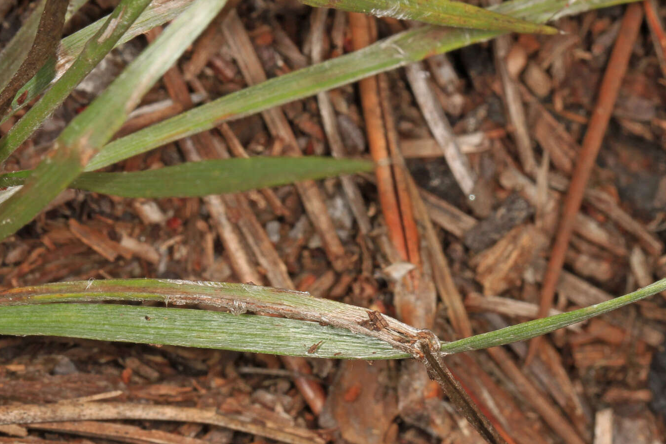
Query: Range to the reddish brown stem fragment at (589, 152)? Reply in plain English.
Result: Looking through the camera, the reddish brown stem fragment at (589, 152) is about 13.0 cm away.
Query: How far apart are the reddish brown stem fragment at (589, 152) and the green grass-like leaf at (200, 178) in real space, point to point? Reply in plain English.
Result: The 3D distance between the reddish brown stem fragment at (589, 152) and the green grass-like leaf at (200, 178) comes to 6.0 cm.
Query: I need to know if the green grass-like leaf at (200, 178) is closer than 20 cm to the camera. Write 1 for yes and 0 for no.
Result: 1
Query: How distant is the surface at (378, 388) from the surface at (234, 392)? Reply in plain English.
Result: The estimated distance from the surface at (378, 388) to the surface at (234, 392) is 1.9 cm.
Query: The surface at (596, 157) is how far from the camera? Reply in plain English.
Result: Measured from the camera, the surface at (596, 157) is 13.5 cm away.
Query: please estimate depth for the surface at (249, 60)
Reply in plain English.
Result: From where the picture was taken, the surface at (249, 60) is about 12.1 cm away.
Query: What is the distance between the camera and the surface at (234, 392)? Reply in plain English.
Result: Seen from the camera, the surface at (234, 392) lies at a depth of 11.7 cm.
